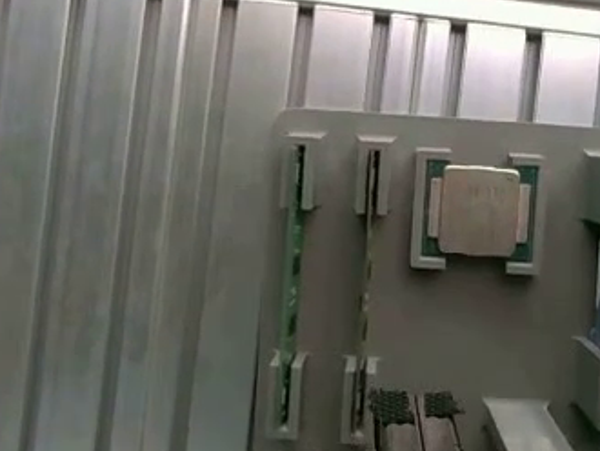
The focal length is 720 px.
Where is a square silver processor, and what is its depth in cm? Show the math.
Pixel: (479, 195)
Opposite edges: (473, 255), (478, 166)
Apparent size = sqrt((478 - 473)^2 + (255 - 166)^2) = 89 px
Physical size: about 4.4 cm
Depth = focal length * physical size / apparent size = 720 * 4.4 / 89 = 35.6 cm
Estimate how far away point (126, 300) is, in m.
0.368
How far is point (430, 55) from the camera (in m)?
0.373
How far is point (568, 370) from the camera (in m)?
0.363
